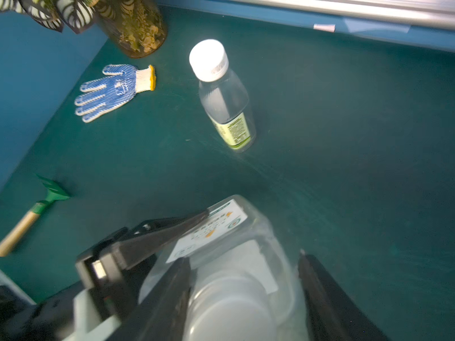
Query: Left or right: which way must the jaws travel to line up with the slim bottle?
Result: left
Query: In the wrist image, what vertical offset does the white bottle cap have from the end effector's pointing axis? Roughly is fine.
Result: up 85 millimetres
Query: How far to go forward till I'm level with the slim bottle? Roughly is fine.
Result: 186 millimetres
Query: left or right for the white bottle cap
Result: left
